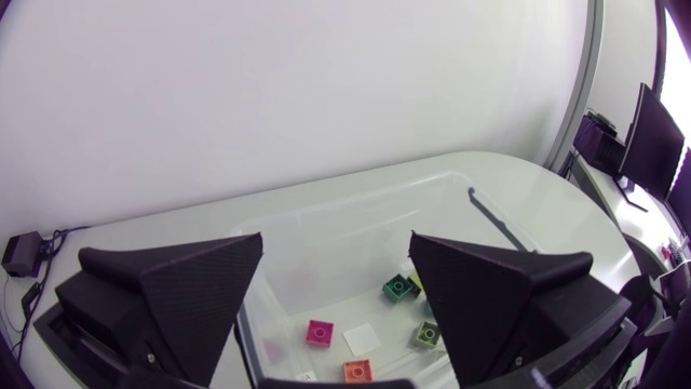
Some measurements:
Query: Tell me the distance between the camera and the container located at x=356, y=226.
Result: 0.254 m.
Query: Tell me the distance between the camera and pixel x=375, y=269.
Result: 0.311 m.
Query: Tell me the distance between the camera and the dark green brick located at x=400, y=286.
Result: 0.324 m.
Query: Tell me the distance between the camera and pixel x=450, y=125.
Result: 0.633 m.
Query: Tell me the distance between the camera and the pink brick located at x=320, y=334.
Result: 0.262 m.
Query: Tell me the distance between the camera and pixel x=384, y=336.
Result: 0.276 m.
